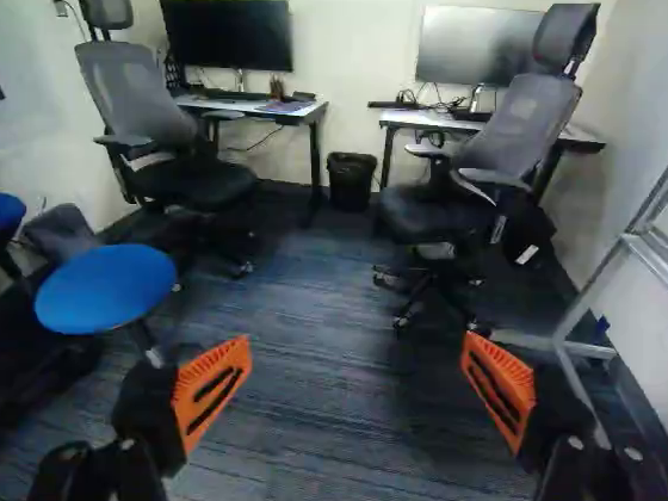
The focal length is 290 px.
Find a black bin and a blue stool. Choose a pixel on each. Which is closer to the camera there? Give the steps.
Black bin: pixel (351, 171), depth ≈ 211.3 cm
Blue stool: pixel (105, 290), depth ≈ 72.8 cm
Comparison: 72.8 < 211.3
Closer to the camera: blue stool
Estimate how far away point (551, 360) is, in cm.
127.6
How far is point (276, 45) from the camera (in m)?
1.78
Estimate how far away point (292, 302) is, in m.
1.49
